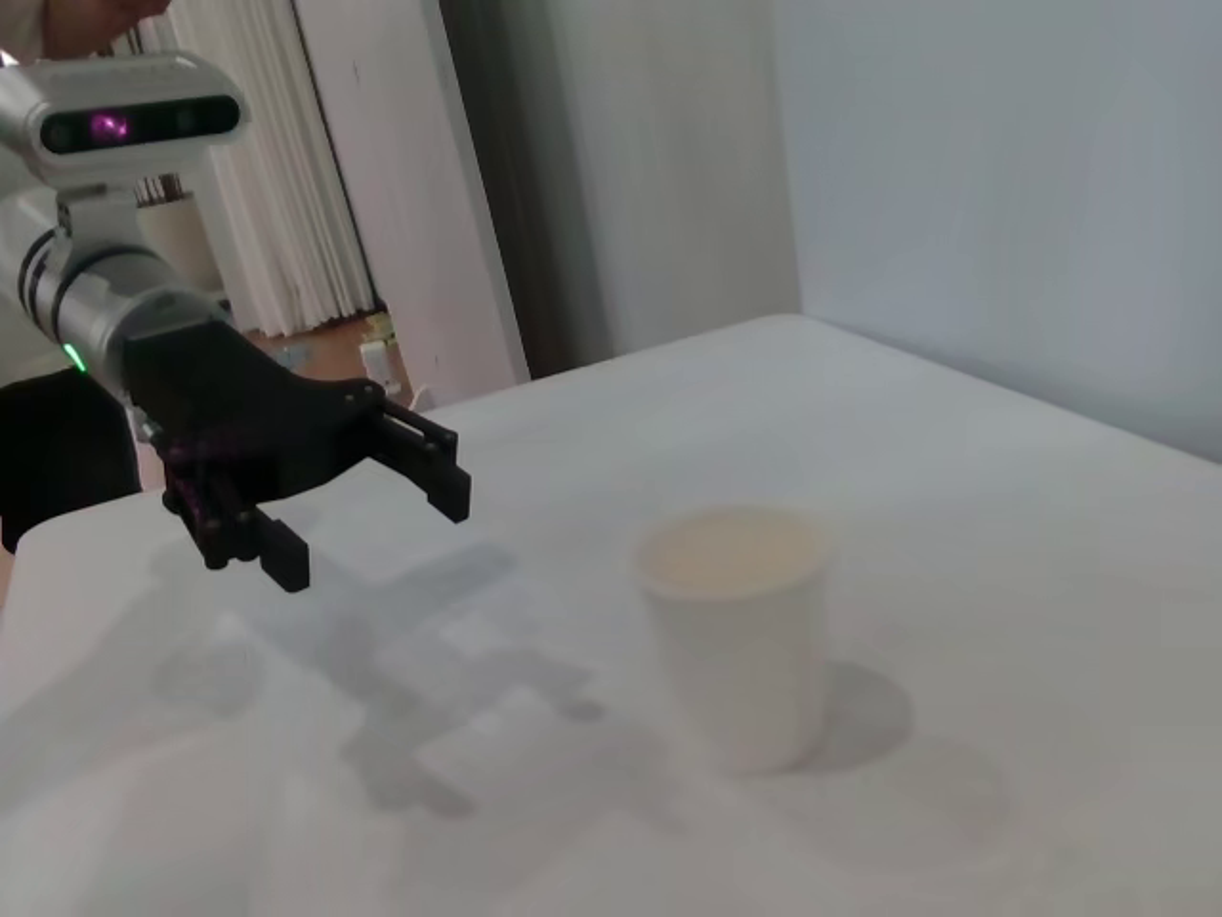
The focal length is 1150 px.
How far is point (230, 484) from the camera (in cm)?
41.6
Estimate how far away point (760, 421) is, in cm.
75.7
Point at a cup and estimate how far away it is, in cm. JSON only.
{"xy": [736, 633], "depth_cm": 39.3}
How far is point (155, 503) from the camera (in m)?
0.78
